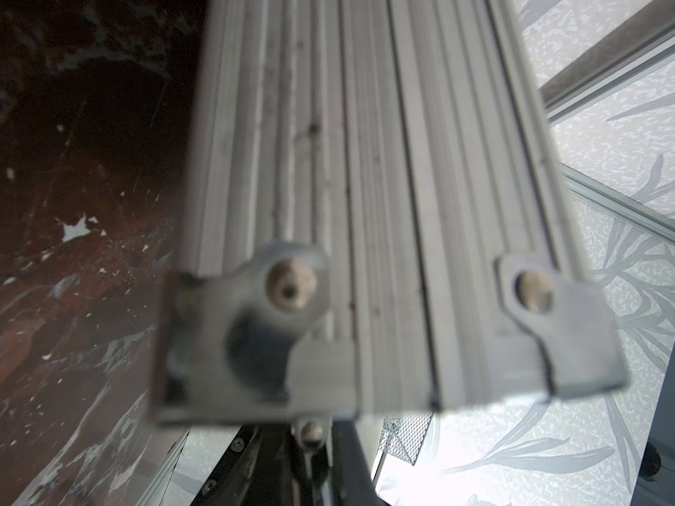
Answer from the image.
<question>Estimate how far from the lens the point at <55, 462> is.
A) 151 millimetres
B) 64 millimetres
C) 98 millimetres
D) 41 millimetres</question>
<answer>A) 151 millimetres</answer>
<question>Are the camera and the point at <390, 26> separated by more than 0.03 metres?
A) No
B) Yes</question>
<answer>B) Yes</answer>
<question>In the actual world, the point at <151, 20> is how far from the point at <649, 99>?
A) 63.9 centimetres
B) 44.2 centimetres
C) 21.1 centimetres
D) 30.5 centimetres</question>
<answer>A) 63.9 centimetres</answer>
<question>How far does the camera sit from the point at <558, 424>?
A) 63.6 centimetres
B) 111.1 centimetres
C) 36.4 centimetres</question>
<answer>A) 63.6 centimetres</answer>
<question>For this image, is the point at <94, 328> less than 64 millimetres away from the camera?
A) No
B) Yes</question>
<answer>A) No</answer>
